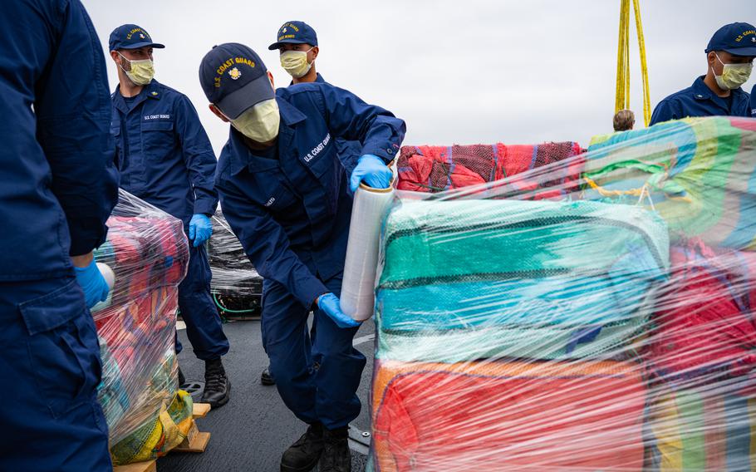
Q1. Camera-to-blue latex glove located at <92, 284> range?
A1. The photo places the blue latex glove located at <92, 284> at a depth of 1.61 metres.

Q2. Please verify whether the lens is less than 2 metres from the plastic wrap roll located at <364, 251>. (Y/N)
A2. Y.

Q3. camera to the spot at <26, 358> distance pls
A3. The depth of the spot at <26, 358> is 1.20 metres.

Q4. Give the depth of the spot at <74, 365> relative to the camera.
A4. Seen from the camera, the spot at <74, 365> lies at a depth of 1.27 metres.

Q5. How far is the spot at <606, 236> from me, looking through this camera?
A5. From where the picture was taken, the spot at <606, 236> is about 1.38 metres away.

